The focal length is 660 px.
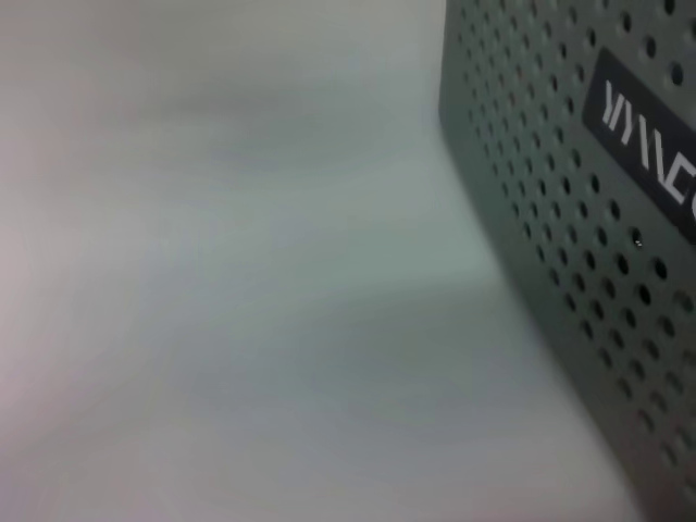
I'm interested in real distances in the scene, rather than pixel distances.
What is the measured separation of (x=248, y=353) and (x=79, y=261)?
0.276ft

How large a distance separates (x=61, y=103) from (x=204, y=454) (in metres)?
0.208

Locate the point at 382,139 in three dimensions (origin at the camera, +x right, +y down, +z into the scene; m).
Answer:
(0.013, -0.058, 0.308)

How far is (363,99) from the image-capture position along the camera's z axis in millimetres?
328

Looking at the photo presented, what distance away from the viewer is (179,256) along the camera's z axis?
0.872 ft

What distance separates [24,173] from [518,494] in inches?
9.70

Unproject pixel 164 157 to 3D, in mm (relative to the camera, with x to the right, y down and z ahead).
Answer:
(-87, -49, 304)

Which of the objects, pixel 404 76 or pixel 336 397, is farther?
pixel 404 76

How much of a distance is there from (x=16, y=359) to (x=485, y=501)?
168 mm

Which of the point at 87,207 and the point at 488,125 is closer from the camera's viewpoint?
the point at 488,125

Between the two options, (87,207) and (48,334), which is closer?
(48,334)

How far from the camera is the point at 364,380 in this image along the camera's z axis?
0.749 feet

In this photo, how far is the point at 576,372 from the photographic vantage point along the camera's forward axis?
20.7 centimetres

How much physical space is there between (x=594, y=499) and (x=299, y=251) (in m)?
0.138

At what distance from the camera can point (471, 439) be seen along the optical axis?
0.214 metres

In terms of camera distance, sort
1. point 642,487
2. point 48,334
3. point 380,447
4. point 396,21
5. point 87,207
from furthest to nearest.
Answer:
point 396,21 → point 87,207 → point 48,334 → point 380,447 → point 642,487

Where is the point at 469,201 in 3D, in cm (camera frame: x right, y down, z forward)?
(4.9, -2.7, 28.1)

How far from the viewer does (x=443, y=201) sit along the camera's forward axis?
28.2cm

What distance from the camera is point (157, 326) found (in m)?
0.244

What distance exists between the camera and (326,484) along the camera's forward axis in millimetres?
206

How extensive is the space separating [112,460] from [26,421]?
3.5 centimetres

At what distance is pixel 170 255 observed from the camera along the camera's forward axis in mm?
266

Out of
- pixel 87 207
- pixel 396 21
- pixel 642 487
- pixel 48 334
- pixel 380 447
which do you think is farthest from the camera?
pixel 396 21
